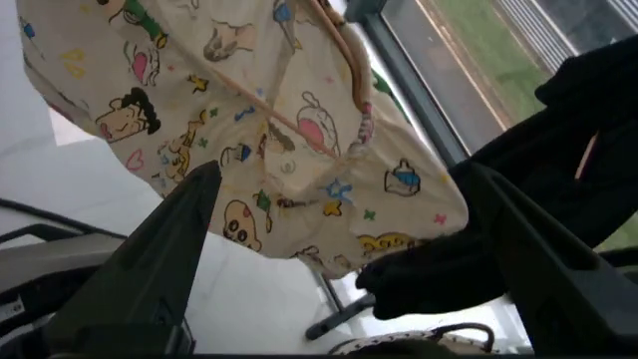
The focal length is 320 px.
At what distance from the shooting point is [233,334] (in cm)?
97.6

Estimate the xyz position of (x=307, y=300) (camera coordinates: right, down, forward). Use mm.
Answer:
(-36, 407, 1098)

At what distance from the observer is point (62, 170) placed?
3.200ft

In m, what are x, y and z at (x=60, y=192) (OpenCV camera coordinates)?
(-0.775, 0.034, 0.953)

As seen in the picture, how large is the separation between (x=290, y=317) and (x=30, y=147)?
0.97 meters

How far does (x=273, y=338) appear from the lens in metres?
1.01

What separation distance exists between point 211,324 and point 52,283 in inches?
16.75

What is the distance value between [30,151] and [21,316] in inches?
20.97

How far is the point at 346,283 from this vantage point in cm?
115.9

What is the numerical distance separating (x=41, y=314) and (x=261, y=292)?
0.56 meters

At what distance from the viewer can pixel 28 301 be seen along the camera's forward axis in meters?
0.70

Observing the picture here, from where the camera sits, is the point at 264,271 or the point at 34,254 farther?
the point at 264,271

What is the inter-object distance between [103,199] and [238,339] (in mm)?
599

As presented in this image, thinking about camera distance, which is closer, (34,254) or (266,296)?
(34,254)

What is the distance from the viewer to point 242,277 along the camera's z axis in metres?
1.05

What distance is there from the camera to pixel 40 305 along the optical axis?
2.321 ft

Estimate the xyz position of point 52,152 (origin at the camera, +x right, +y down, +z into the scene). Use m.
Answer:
(-0.826, -0.092, 0.983)

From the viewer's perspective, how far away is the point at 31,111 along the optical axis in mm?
1004

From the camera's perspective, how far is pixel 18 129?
3.204 ft

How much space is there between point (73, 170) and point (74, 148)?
0.08 metres
